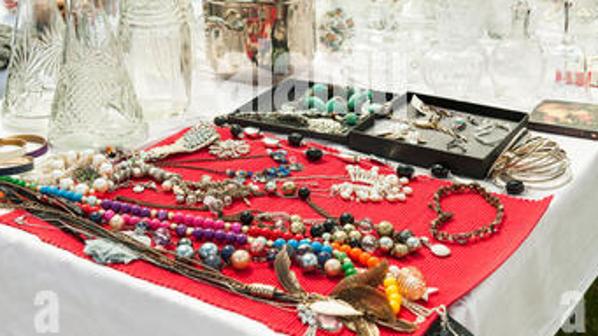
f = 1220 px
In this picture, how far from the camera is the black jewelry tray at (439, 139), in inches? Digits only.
52.1
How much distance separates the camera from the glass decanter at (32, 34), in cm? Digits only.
138.1
